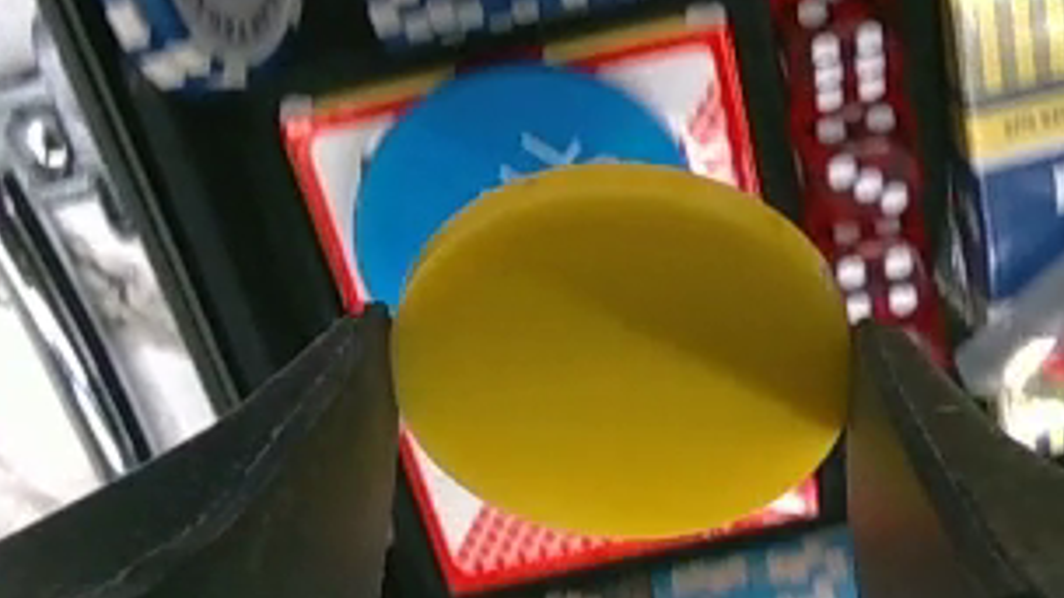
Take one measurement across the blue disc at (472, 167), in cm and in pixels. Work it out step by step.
True span ≈ 4.3 cm
Edges: (355, 222), (628, 94)
Span in the image = sqrt((628 - 355)^2 + (222 - 94)^2) = 302 px
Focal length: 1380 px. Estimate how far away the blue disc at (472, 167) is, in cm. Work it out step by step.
Distance = focal length * true span / span in the image = 1380 * 4.3 / 302 = 19.6 cm
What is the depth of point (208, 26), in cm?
17.4
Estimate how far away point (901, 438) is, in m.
0.106
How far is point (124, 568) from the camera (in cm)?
8.1
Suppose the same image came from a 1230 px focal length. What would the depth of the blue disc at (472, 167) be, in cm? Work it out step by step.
Distance = focal length * true span / span in the image = 1230 * 4.3 / 302 = 17.5 cm
